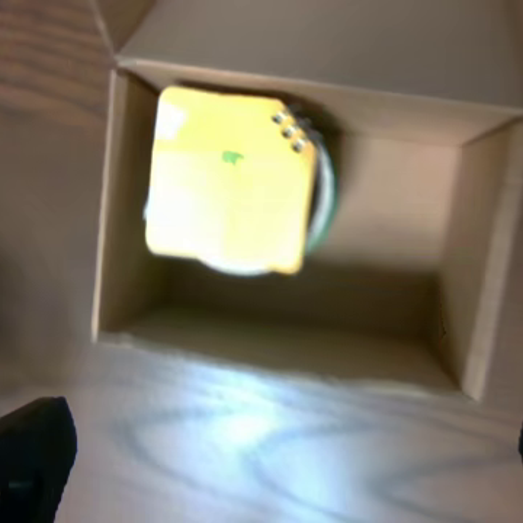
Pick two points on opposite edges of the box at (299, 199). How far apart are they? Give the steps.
True span ≈ 19.4 cm
Opposite edges: (102, 199), (520, 199)
Span in the image = 520 − 102 = 418 px
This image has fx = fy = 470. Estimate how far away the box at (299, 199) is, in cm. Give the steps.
Distance from the camera = focal length × true span / span in the image = 470 × 19.4 / 418 = 21.8 cm
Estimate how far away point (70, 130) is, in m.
0.325
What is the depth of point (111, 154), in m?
0.222
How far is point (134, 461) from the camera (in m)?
0.351
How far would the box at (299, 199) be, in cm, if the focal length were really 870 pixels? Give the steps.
Distance from the camera = focal length × true span / span in the image = 870 × 19.4 / 418 = 40.4 cm
